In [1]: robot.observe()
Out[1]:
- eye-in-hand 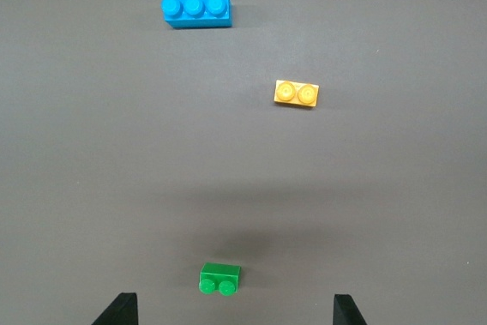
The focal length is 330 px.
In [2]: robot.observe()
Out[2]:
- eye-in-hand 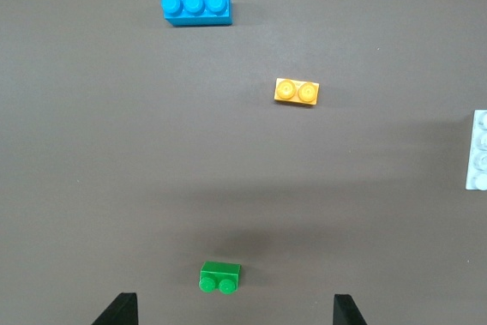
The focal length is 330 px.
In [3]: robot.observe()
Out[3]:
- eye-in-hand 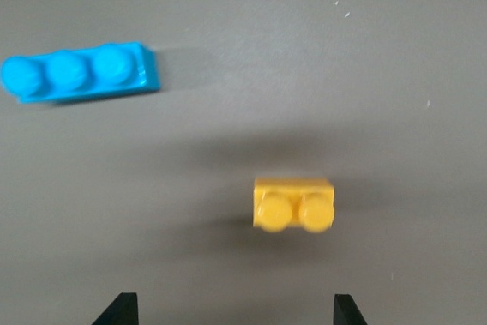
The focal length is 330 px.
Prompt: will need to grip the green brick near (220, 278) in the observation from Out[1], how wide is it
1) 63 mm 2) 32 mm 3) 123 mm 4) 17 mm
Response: 1

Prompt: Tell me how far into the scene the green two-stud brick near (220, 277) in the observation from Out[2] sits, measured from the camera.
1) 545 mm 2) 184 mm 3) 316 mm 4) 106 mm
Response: 1

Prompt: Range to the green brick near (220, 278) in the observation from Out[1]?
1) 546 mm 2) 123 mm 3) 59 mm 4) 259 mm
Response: 1

